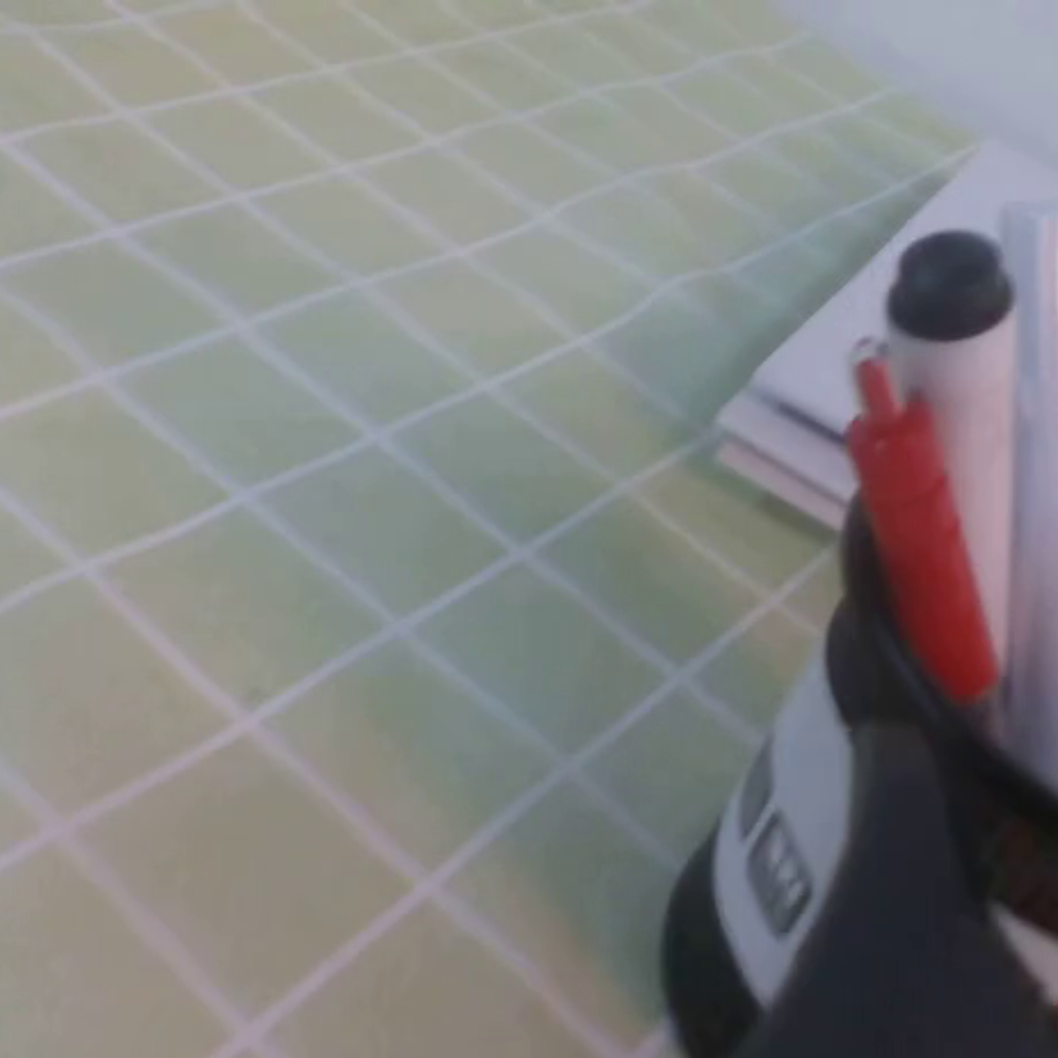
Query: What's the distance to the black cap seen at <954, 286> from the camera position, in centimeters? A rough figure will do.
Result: Approximately 17 cm.
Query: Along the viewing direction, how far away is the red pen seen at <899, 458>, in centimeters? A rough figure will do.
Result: 18 cm from the camera.
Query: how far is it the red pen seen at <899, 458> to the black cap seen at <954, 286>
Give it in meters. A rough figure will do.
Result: About 0.02 m, straight-line.
